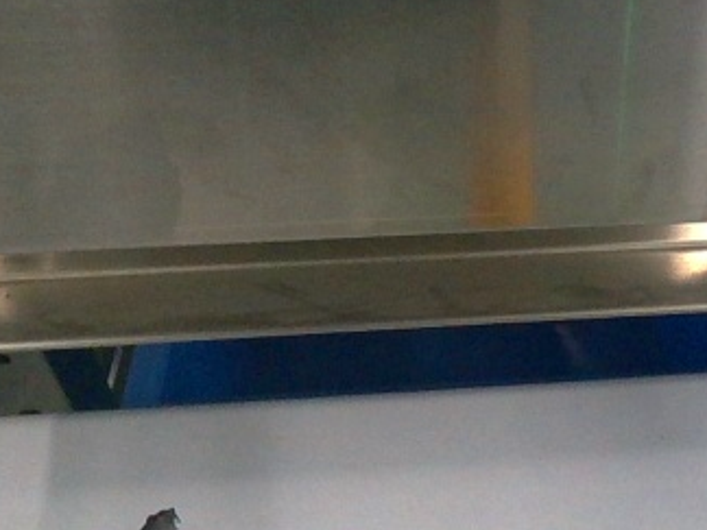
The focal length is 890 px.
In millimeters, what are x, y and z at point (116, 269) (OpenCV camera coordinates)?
(-63, 2, 245)

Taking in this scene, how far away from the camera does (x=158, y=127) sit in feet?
0.661

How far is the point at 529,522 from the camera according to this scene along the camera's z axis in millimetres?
280

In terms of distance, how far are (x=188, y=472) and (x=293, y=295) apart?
0.095 metres

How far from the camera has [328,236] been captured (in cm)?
22.3

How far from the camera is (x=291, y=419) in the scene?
317mm

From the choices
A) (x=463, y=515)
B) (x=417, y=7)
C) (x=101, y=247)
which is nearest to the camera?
(x=417, y=7)

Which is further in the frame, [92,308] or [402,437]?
[402,437]

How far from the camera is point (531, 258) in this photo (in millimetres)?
242

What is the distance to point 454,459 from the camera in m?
0.299

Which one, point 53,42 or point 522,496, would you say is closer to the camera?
point 53,42

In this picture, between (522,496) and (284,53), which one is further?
(522,496)

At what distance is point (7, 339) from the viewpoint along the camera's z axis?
23.9 cm

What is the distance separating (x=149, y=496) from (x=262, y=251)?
10.3 centimetres

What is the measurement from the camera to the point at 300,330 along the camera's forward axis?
0.238 m

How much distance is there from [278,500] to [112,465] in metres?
0.060

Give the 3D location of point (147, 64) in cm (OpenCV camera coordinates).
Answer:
(-4.2, -4.1, 19.3)

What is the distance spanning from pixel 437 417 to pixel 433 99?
5.84 inches

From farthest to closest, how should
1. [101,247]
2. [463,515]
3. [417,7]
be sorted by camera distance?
[463,515] → [101,247] → [417,7]

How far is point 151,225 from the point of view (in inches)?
8.55

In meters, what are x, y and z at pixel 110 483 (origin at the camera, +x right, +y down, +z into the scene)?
(-0.082, 0.075, 0.301)

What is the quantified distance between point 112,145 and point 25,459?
15.5 centimetres

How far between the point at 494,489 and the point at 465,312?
0.278 feet
